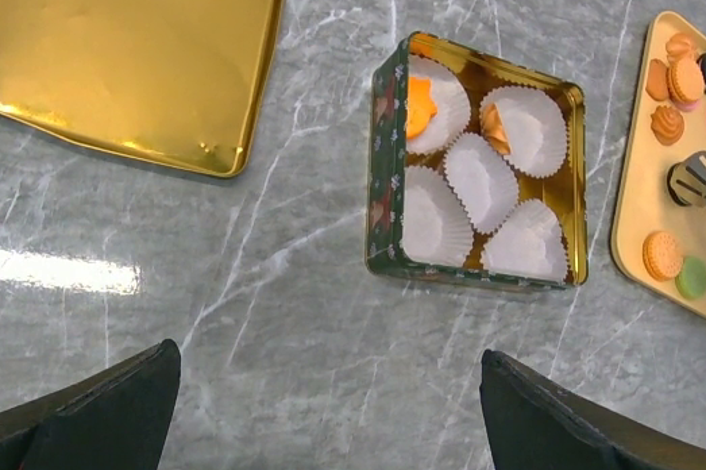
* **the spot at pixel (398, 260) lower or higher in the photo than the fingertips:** higher
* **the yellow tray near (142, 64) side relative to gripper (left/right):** left
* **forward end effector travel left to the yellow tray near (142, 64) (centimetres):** 25.3
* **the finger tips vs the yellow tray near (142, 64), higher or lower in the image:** lower
